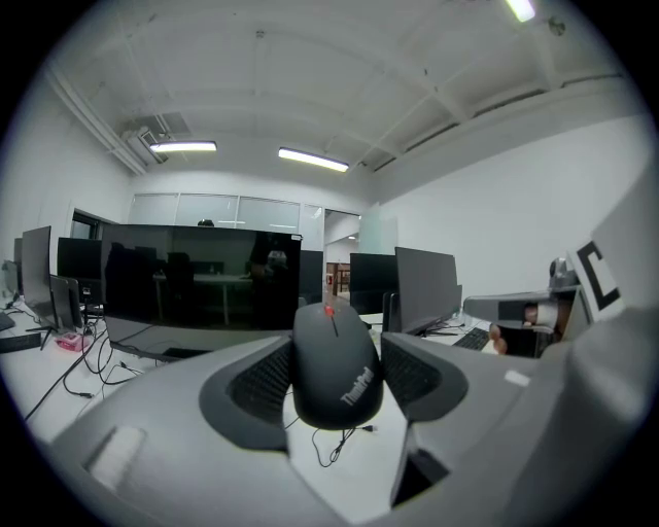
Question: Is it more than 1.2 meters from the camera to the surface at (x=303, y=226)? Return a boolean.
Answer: True

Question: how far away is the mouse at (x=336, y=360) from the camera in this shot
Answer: 0.10 meters.

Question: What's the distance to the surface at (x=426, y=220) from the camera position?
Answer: 2.16 meters.

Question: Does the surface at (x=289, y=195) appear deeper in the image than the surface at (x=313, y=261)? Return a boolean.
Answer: True

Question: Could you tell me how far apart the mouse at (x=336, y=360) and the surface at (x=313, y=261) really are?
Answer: 0.70 meters.

